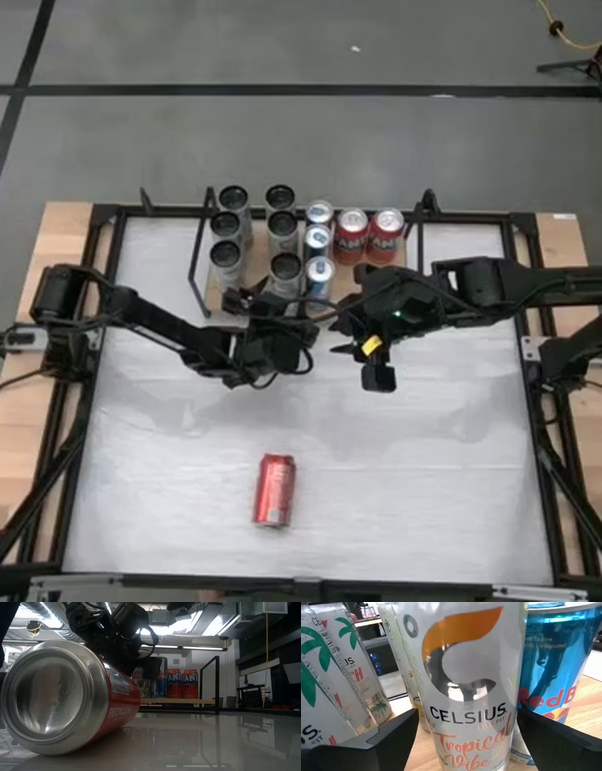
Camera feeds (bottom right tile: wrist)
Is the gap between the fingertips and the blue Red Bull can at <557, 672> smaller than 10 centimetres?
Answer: yes
